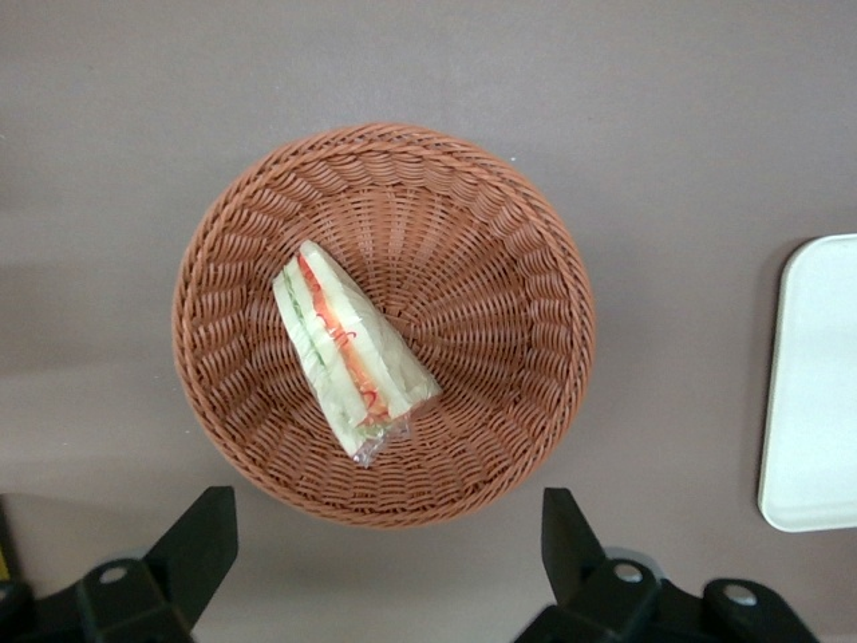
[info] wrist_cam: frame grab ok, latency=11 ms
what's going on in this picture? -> a robot's gripper is above a grey surface with a round woven basket holding a wrapped sandwich, and part of a white tray is off to the right.
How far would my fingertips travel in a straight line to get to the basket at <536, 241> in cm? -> About 23.3 cm.
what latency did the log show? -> 11 ms
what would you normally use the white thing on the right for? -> holding or serving things
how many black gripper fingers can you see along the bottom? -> two
